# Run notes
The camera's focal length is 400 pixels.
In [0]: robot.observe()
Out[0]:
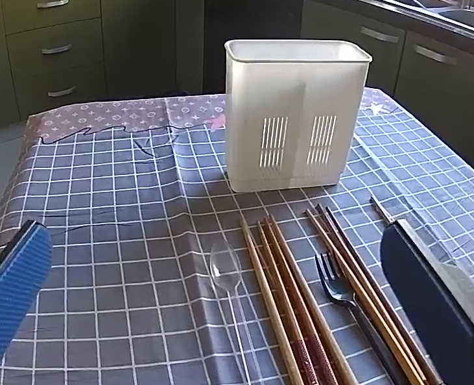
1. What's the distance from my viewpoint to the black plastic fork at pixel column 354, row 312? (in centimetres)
around 32.0 cm
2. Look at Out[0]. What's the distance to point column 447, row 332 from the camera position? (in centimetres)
around 7.7 cm
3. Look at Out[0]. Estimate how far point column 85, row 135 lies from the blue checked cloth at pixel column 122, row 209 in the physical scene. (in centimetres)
around 16.7 cm
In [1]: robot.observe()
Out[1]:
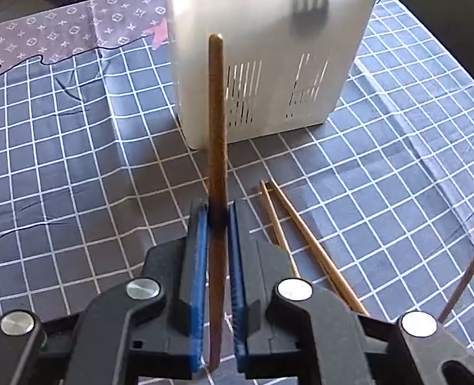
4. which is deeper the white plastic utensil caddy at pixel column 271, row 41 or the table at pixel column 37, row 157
the table
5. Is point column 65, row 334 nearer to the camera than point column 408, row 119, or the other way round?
point column 65, row 334
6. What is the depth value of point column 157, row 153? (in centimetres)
around 32.2 cm
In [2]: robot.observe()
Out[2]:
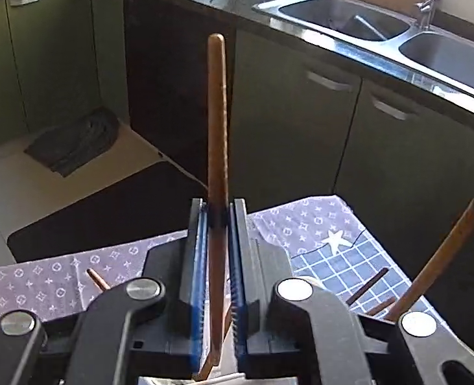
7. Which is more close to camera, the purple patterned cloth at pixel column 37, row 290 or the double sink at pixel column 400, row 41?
the purple patterned cloth
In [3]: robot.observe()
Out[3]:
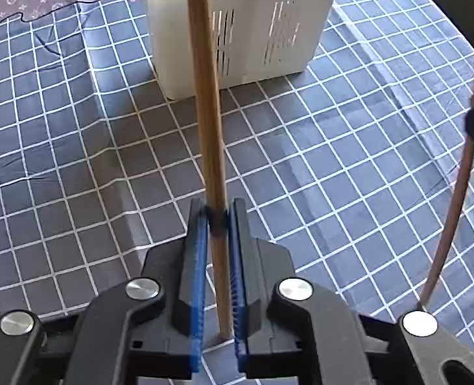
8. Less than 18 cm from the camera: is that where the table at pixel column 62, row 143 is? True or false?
false
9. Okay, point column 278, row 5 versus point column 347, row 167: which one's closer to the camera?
point column 278, row 5
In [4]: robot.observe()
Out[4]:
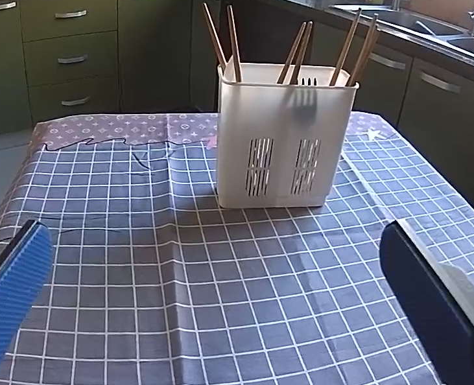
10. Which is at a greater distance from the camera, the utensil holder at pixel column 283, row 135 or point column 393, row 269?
the utensil holder at pixel column 283, row 135
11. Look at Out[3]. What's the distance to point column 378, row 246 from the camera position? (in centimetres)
around 28.4 cm
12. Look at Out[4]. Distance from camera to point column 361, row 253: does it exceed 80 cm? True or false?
false
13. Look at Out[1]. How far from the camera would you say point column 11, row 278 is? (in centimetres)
around 25.8 cm
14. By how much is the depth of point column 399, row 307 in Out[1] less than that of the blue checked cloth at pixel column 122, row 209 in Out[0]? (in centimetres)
13.7 cm
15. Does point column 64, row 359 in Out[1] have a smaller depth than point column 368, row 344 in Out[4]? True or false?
true
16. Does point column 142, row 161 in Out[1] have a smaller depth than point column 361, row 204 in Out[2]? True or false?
true
